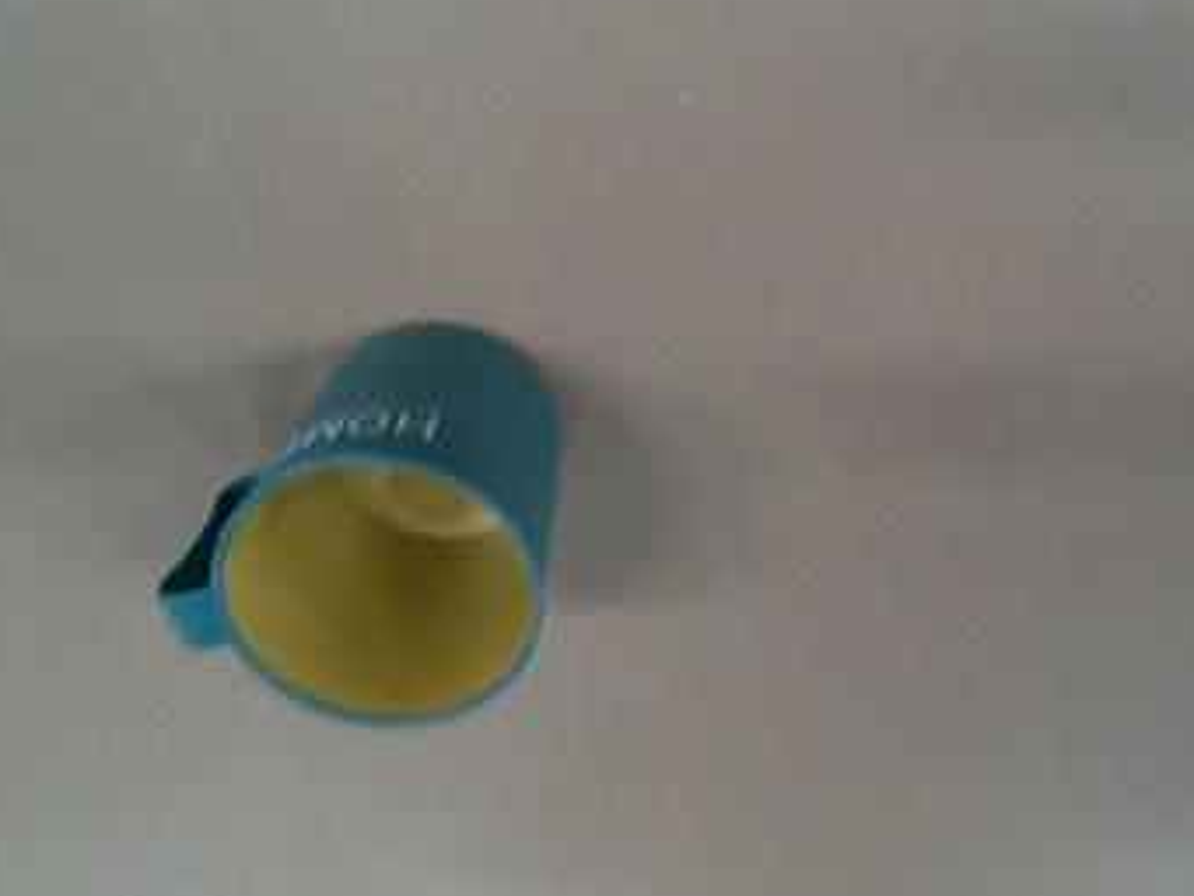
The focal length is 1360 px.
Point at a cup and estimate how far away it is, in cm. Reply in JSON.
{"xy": [397, 537], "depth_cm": 43.6}
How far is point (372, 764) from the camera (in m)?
0.489
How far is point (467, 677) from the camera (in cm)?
36.8
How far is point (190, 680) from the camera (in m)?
0.472
